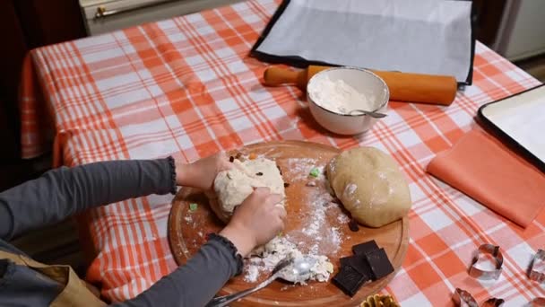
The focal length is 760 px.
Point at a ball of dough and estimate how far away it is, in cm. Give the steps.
Pixel: (369, 186)
Endpoints: (337, 156), (402, 216)
Size in the image = √((402 − 337)² + (216 − 156)²) = 88 px
Real size ≈ 13.8 cm
Depth = focal length × real size ÷ size in the image = 760 × 13.8 ÷ 88 = 119.2 cm
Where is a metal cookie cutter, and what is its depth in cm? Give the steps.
Pixel: (487, 273)
Endpoints: (479, 278), (497, 246)
Size in the image = √((497 − 479)² + (278 − 246)²) = 37 px
Real size ≈ 5.5 cm
Depth = focal length × real size ÷ size in the image = 760 × 5.5 ÷ 37 = 113.0 cm
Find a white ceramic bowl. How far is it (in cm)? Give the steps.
Pixel: (359, 85)
Endpoints: (311, 112), (387, 87)
Size in the image = √((387 − 311)² + (112 − 87)²) = 80 px
Real size ≈ 14.3 cm
Depth = focal length × real size ÷ size in the image = 760 × 14.3 ÷ 80 = 135.8 cm
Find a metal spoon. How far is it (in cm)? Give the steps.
Pixel: (368, 113)
Endpoints: (348, 112), (385, 116)
Size in the image = √((385 − 348)² + (116 − 112)²) = 37 px
Real size ≈ 6.5 cm
Depth = focal length × real size ÷ size in the image = 760 × 6.5 ÷ 37 = 133.5 cm
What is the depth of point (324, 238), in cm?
115.9
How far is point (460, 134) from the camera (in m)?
1.35
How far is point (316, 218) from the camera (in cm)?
118.5
